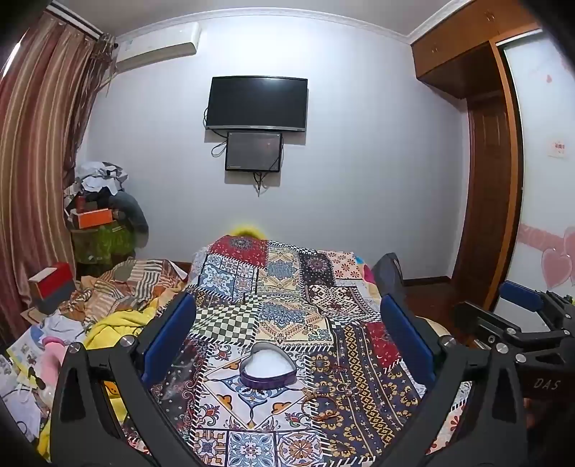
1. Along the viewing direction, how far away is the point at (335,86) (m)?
It's about 1.46 metres away.
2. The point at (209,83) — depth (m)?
1.38 metres from the camera.
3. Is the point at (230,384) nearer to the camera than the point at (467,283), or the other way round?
The point at (230,384) is nearer.
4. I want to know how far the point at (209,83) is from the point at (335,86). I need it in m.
Best guess: 1.01 metres.
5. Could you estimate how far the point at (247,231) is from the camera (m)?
Close to 1.70 metres.
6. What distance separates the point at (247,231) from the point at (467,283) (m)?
Somewhere around 2.12 metres.
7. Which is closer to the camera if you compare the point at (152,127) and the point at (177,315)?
The point at (177,315), it seems.
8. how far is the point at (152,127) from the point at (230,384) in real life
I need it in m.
Around 1.87 metres.
